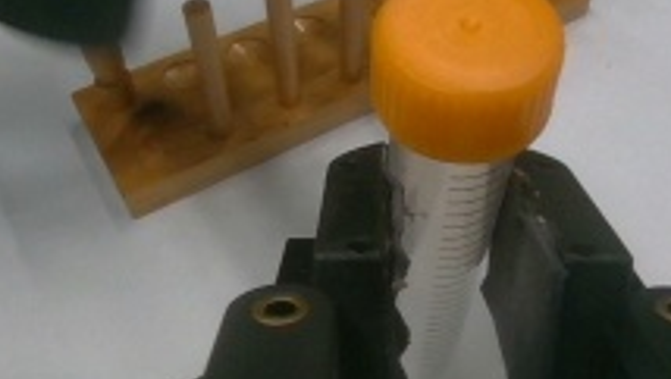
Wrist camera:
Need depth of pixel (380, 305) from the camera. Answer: Looks like 7.7 cm.
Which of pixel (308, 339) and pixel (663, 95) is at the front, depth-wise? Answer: That's pixel (308, 339).
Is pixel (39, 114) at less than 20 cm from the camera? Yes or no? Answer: no
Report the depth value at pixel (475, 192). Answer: That's 8.1 cm.
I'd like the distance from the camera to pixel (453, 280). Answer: The camera is 9.7 cm from pixel (453, 280).
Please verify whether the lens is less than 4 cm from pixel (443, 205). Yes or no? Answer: no
